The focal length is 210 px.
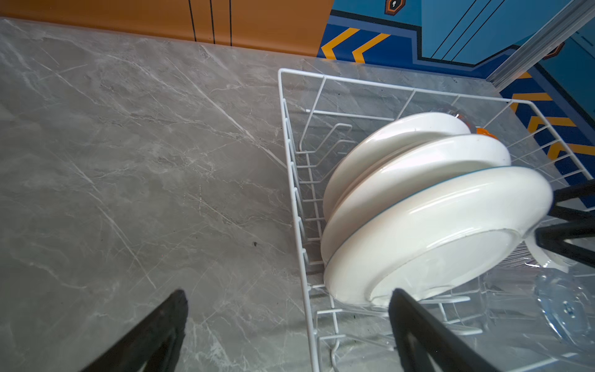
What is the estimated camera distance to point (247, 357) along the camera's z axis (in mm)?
219

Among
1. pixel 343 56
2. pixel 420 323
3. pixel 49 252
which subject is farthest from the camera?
pixel 343 56

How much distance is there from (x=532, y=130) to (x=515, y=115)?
3.12 inches

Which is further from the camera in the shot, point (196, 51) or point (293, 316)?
point (196, 51)

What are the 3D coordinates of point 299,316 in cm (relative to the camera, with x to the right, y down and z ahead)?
(1.1, 14.8, 24.6)

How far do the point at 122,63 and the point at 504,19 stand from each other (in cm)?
84.0

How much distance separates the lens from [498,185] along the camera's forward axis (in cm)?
14.2

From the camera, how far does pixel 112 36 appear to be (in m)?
0.374

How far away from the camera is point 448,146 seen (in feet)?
0.537

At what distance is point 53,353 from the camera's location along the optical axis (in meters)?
0.189

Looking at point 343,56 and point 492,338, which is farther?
point 343,56

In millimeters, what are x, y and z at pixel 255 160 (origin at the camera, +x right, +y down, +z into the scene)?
(-54, -32, 326)

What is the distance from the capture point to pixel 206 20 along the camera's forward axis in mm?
418

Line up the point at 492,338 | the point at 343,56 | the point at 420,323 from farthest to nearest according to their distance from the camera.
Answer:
the point at 343,56, the point at 492,338, the point at 420,323

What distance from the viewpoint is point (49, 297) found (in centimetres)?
20.4

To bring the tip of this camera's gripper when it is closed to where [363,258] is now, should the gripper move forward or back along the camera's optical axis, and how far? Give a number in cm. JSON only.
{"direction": "forward", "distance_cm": 6.4}

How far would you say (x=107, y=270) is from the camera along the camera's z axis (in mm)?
224

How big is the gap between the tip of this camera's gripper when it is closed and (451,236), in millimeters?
134

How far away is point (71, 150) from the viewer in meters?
0.273

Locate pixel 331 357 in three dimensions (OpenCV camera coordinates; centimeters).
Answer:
(4.6, 18.4, 23.4)

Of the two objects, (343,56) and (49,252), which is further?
(343,56)

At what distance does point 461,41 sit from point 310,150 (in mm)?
536

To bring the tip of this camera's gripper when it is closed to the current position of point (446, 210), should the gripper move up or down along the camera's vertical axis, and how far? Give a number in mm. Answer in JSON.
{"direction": "up", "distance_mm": 33}

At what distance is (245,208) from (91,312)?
0.180m

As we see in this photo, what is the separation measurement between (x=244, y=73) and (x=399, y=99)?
0.349 m

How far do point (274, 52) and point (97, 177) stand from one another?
0.385m

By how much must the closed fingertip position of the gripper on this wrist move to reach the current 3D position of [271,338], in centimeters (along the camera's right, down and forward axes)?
(-2.0, 11.1, 13.7)
